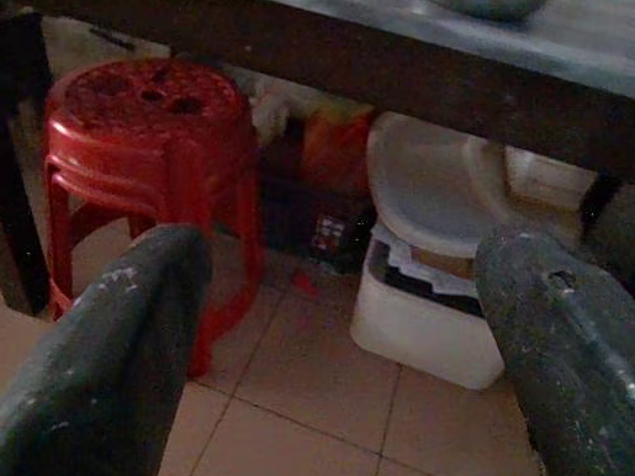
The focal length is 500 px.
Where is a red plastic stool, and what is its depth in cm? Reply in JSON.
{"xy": [148, 152], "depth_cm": 64.7}
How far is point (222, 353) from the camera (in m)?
0.965
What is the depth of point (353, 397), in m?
0.954
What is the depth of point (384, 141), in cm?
90.0
